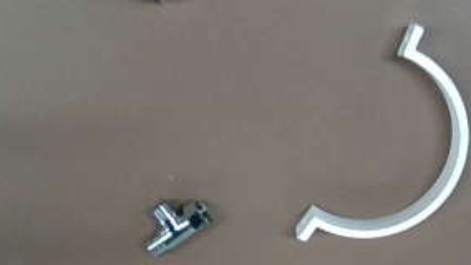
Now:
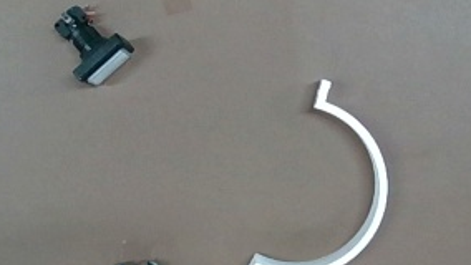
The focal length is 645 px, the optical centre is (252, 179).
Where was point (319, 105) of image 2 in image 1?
[405, 52]
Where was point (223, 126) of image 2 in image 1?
[295, 63]
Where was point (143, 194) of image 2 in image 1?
[198, 128]
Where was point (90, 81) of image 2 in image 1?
out of view
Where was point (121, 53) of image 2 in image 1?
out of view
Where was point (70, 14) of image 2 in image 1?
out of view
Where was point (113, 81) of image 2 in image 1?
out of view
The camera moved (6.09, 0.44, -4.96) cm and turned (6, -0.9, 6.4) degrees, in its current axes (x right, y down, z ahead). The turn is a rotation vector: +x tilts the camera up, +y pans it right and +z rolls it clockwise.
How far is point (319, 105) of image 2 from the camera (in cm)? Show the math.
In image 1: (405, 52)
Lens distortion: small
Without the rotation = (405, 52) rotated by (-6, 0.9, -6.4) degrees = (402, 104)
Disparity in x = 402 − 319 = 83 px
Pixels from centre = 402 − 252 = 150 px
Depth = (focal length × move right − pixels from centre × move ahead) / disparity = (645 × 6.09 − 150 × (-4.96)) / 83 = (3928.05 − (-744)) / 83 = 4672.05 / 83 = 56.3 cm
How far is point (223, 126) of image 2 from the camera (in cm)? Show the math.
In image 1: (295, 63)
Lens distortion: small
Without the rotation = (295, 63) rotated by (-6, 0.9, -6.4) degrees = (295, 127)
Disparity in x = 295 − 223 = 72 px
Pixels from centre = 295 − 252 = 43 px
Depth = (focal length × move right − pixels from centre × move ahead) / disparity = (645 × 6.09 − 43 × (-4.96)) / 72 = (3928.05 − (-213.28)) / 72 = 4141.33 / 72 = 57.5 cm
